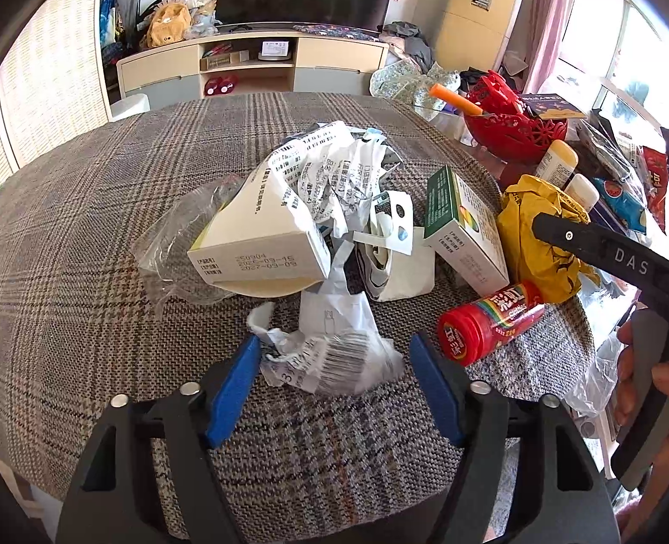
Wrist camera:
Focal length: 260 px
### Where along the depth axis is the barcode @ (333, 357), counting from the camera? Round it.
roughly 10 centimetres

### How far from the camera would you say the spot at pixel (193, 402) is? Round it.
roughly 6 centimetres

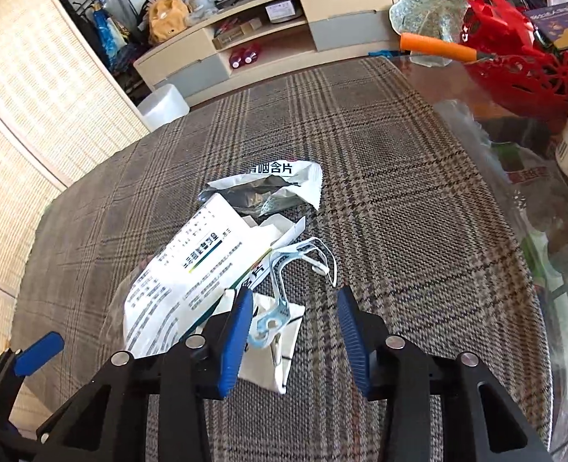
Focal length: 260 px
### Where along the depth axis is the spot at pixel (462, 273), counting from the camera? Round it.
roughly 14 centimetres

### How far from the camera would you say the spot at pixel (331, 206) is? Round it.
roughly 21 centimetres

